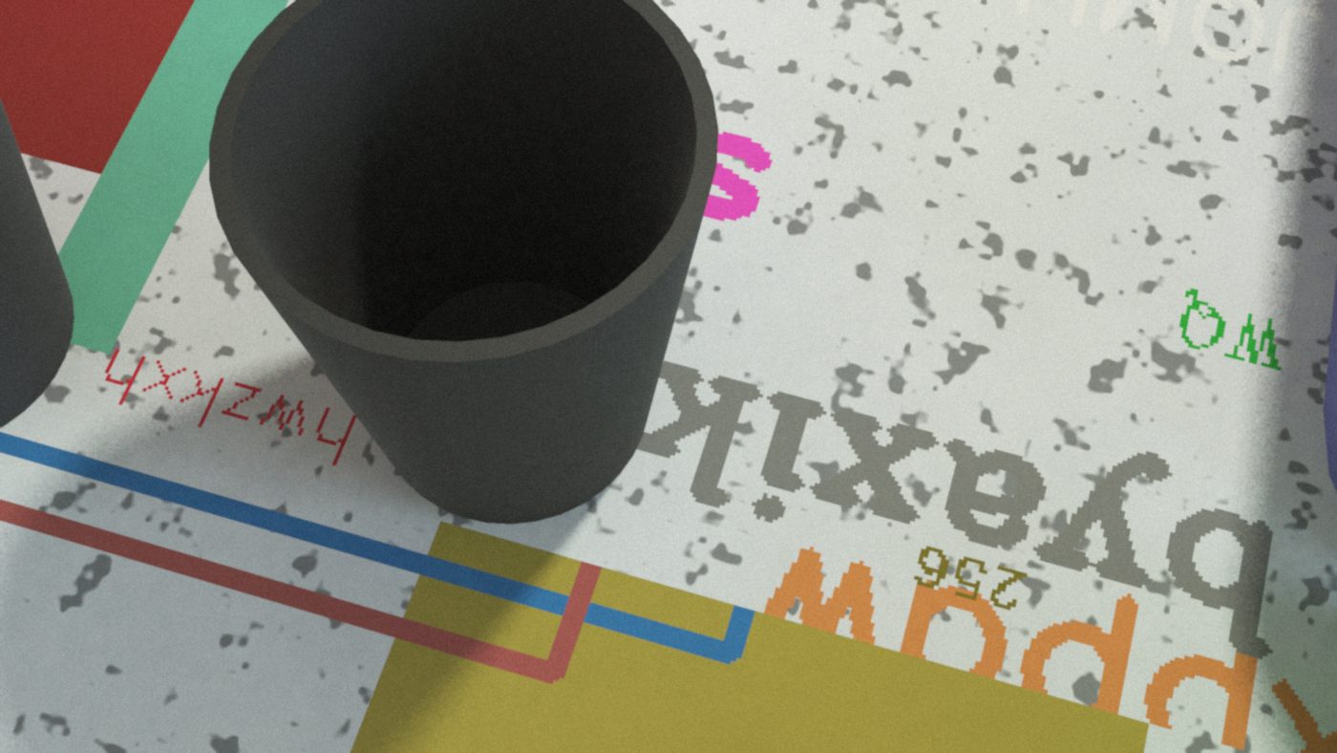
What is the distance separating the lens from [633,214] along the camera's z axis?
285 mm

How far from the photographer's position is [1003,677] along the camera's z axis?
28.9cm

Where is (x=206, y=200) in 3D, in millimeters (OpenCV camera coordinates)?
(-88, -34, 333)

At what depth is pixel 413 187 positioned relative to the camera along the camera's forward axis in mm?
291

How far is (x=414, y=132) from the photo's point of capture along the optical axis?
0.282 metres

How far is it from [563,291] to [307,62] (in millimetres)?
77

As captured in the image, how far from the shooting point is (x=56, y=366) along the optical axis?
31.5cm

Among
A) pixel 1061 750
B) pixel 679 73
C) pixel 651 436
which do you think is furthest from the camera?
pixel 651 436

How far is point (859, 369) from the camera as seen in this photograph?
0.316 meters

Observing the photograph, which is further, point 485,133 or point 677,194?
point 485,133

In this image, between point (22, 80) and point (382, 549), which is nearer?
point (382, 549)

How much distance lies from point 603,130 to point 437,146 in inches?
1.15

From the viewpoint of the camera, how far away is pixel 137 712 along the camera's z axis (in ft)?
0.942

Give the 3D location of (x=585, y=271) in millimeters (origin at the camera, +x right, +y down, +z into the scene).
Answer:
(-15, -19, 310)

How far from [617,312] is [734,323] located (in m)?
0.093

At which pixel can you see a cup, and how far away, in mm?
(475, 226), 305 mm

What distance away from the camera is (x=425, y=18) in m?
0.264

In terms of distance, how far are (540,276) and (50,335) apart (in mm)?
87
